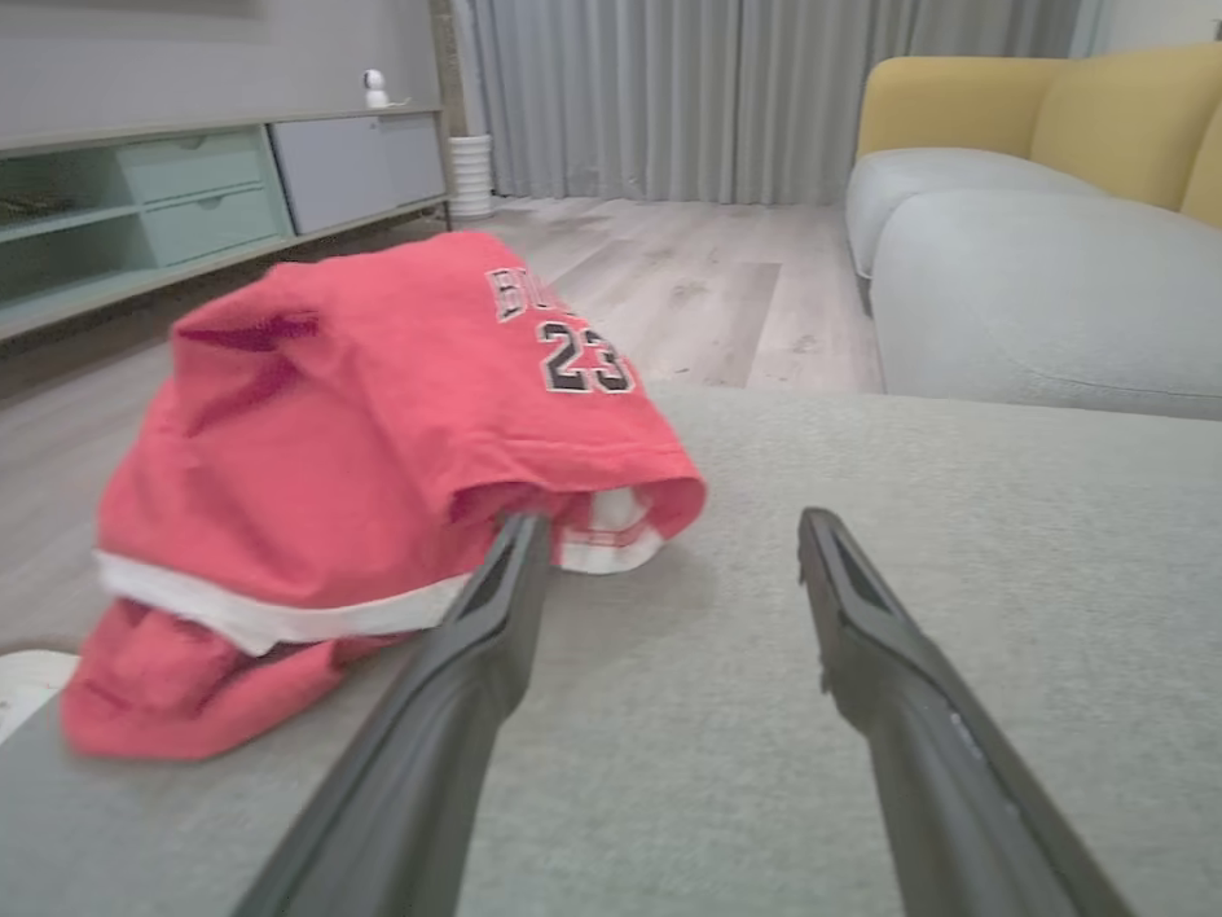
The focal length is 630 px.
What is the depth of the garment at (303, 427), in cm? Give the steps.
Physical size ≈ 12.9 cm
Opposite edges: (242, 291), (398, 639)
Size in pixels = √((398 − 242)² + (639 − 291)²) = 381 px
Depth = focal length × physical size / size in pixels = 630 × 12.9 / 381 = 21.3 cm
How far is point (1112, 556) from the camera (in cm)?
24.9
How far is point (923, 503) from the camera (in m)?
0.286
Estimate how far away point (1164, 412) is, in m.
0.520
